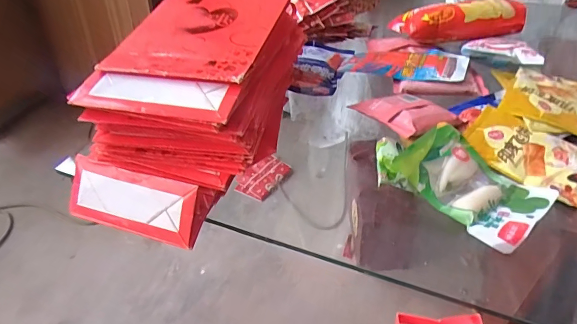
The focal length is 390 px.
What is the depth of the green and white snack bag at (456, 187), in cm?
45.2
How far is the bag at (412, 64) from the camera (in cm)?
65.1
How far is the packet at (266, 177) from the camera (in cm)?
113.8
